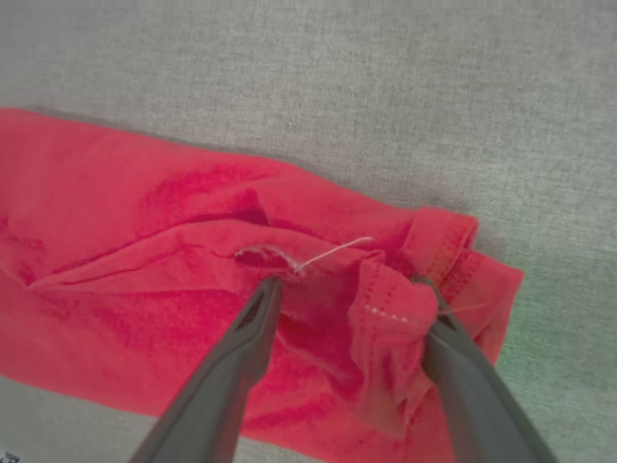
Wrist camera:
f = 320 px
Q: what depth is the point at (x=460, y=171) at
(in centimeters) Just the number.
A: 11.6
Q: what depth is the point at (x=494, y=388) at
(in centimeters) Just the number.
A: 6.2
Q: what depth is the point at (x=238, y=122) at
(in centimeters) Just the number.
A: 14.3
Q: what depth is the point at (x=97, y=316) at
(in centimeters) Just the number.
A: 15.8
